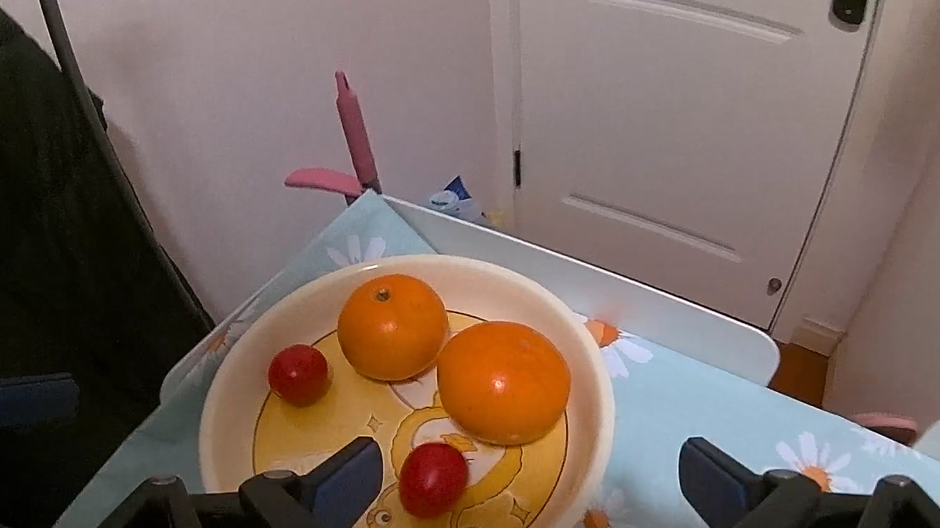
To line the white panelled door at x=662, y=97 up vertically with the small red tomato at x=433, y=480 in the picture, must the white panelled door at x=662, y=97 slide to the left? Yes
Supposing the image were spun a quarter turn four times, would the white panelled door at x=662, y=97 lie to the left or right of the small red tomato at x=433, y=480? Right
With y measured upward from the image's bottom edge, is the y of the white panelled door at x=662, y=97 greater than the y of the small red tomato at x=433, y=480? Yes
